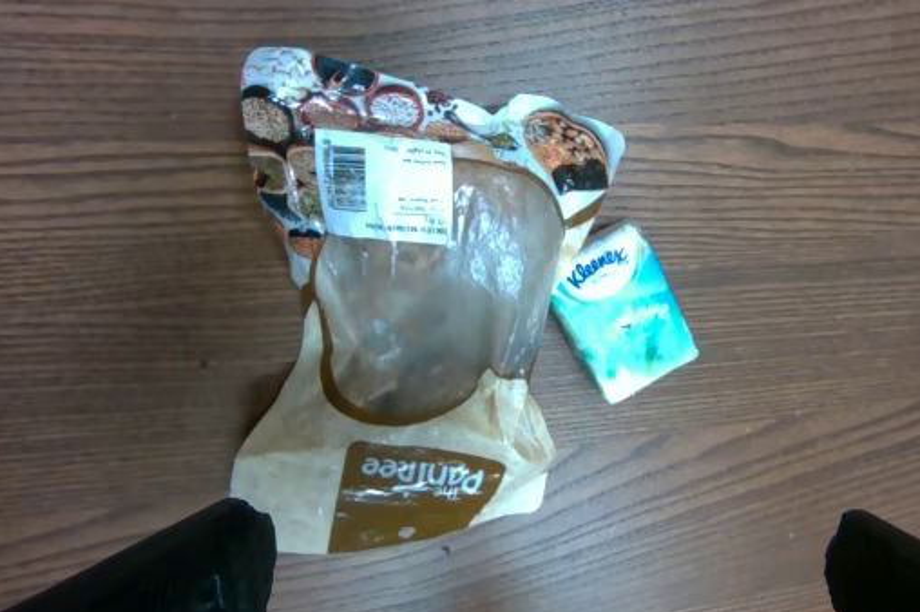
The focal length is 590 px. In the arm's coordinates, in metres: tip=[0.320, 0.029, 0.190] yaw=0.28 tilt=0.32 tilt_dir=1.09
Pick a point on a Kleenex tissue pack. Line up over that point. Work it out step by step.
Kleenex tissue pack: at (613, 301)
Spot straight below the gripper: (460, 325)
Offset right in the image ≈ 0.072 m
Offset up in the image ≈ 0.005 m
Image right, in the arm's axes = (cos(yaw), sin(yaw)) = (cos(0.28), sin(0.28)) = (0.961, 0.276)
Image up, in the arm's axes = (-sin(yaw), cos(yaw)) = (-0.276, 0.961)
Move = offset right × image right + offset up × image up = 0.072 × (0.961, 0.276) + 0.005 × (-0.276, 0.961) = (0.068, 0.025) m
Goal = tip + move = (0.320, 0.029) + (0.068, 0.025) = (0.388, 0.054) m
Length of the move = √(0.068² + 0.025²) = 0.072 m
Lined up already (within 0.02 m)? 0.072 ≥ 0.02, so no
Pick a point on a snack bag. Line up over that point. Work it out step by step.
Snack bag: at (431, 196)
Spot straight below the gripper: (460, 325)
Offset right in the image ≈ -0.010 m
Offset up in the image ≈ 0.052 m
Image right, in the arm's axes = (cos(yaw), sin(yaw)) = (cos(0.28), sin(0.28)) = (0.961, 0.276)
Image up, in the arm's axes = (-sin(yaw), cos(yaw)) = (-0.276, 0.961)
Move = offset right × image right + offset up × image up = -0.010 × (0.961, 0.276) + 0.052 × (-0.276, 0.961) = (-0.024, 0.047) m
Goal = tip + move = (0.320, 0.029) + (-0.024, 0.047) = (0.296, 0.076) m
Length of the move = √((-0.024)² + 0.047²) = 0.053 m
Lined up already (within 0.02 m)? 0.053 ≥ 0.02, so no
